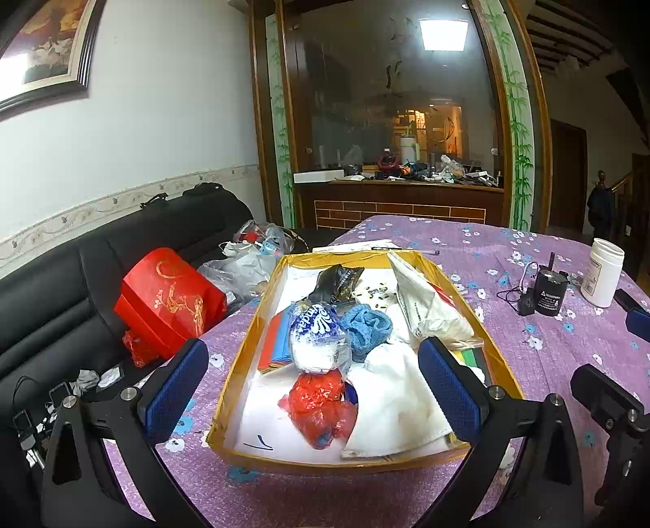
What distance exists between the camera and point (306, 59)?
125.9cm

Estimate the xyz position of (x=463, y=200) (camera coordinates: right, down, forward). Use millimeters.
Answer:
(752, -322, 1054)

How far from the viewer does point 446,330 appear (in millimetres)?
164

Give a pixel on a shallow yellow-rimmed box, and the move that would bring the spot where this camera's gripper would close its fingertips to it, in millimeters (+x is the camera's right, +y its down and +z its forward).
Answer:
[491, 347], offset (162, 39, 44)

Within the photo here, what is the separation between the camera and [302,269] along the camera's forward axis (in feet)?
1.308

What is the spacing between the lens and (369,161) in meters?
1.395

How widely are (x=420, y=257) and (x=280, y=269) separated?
215 mm

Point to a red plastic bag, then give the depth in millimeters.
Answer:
[321,404], 159 millimeters

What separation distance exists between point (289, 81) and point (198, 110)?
0.599 meters

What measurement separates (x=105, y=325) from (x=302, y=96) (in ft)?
5.273

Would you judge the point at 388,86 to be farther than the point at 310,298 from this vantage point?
Yes

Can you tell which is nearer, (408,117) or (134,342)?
(134,342)

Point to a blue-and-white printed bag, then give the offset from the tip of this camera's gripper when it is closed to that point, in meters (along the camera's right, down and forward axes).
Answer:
(315, 329), offset (0.003, 0.015, 0.061)

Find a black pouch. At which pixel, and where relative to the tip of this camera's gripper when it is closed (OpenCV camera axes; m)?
[333, 280], offset (0.027, -0.017, 0.178)

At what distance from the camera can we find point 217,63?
124.3 cm

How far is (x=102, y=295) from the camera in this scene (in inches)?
26.64

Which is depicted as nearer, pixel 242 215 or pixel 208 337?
pixel 208 337

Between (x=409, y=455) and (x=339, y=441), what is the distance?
2.19 inches

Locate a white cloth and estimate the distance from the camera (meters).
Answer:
(400, 400), 0.147 meters

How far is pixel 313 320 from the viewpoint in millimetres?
198

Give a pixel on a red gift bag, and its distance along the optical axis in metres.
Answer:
[169,300], 0.602 metres

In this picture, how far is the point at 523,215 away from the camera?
1.034 m

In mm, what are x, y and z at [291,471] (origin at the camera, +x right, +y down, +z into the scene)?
(-14, 137, 124)
